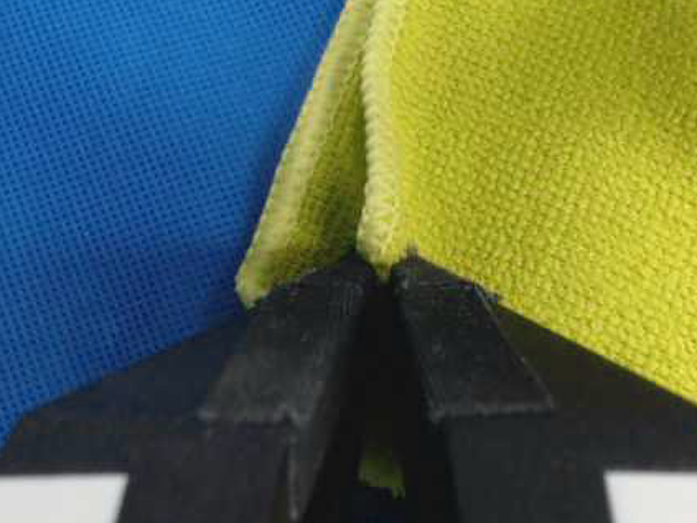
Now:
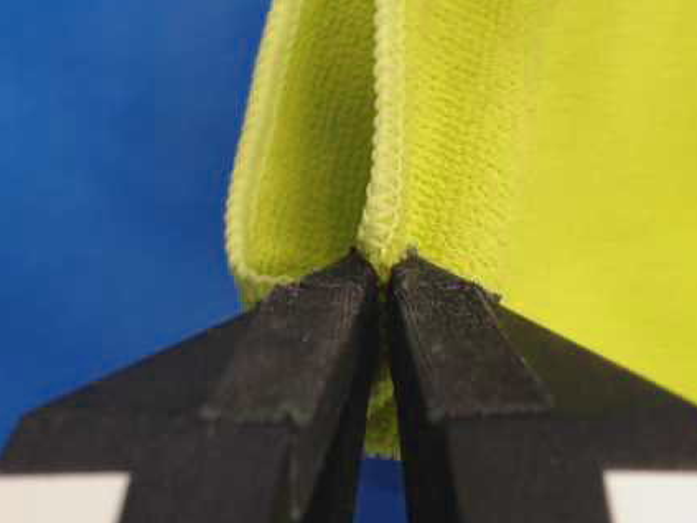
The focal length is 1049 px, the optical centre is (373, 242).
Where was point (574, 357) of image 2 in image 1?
on the gripper
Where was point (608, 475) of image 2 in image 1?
on the gripper
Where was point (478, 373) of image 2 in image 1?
on the gripper
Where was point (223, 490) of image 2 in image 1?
on the gripper
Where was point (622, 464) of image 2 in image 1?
on the gripper
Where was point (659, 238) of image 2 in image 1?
out of view
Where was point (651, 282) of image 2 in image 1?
out of view
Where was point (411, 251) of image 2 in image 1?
moved
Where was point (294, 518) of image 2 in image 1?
on the gripper
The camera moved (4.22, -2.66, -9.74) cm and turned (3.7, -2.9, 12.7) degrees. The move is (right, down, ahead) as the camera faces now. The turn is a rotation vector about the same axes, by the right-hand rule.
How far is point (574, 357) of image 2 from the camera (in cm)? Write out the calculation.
In image 1: it moves with the camera, so can't triangulate
Depth by eye ≈ 11.1 cm
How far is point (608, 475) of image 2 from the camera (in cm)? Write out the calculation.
In image 1: it moves with the camera, so can't triangulate
Depth by eye ≈ 8.7 cm
